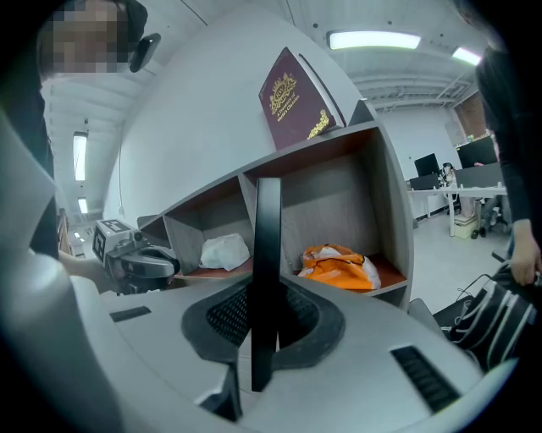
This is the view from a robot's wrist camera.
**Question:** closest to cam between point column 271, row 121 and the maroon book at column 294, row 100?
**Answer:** The maroon book at column 294, row 100.

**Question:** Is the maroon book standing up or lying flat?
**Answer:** The maroon book is standing upright.

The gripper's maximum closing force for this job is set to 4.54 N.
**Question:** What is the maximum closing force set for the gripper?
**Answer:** The maximum closing force is set to 4.54 N.

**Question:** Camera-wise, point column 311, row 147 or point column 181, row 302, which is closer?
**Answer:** Point column 181, row 302.

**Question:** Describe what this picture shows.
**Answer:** A wide-angle gripper camera view of an office shows a grey shelf unit with a book on top and crumpled items in its compartments, with people standing on either side.

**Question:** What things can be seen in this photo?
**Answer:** Shelf, maroon book, orange and white bundle, white crumpled item, people, desks, monitors, ceiling lights

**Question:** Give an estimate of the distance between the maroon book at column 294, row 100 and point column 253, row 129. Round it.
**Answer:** Around 19 cm.

